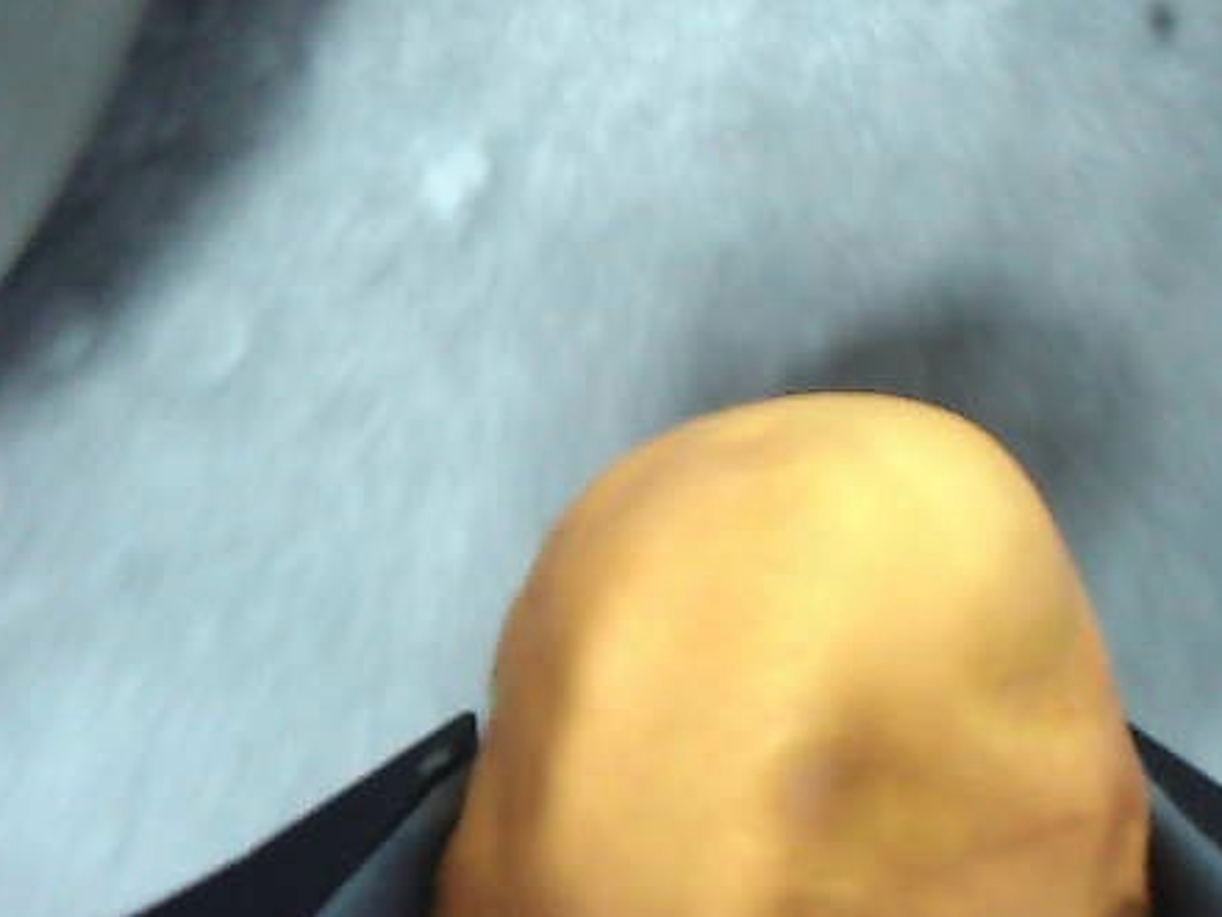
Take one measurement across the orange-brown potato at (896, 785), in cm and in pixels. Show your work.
Real span ~ 5.4 cm
Edge pixels: (473, 785), (1142, 785)
Span in pixels = 1142 - 473 = 669 px
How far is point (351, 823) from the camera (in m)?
0.102
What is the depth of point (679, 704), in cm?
8.5
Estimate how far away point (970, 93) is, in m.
0.152
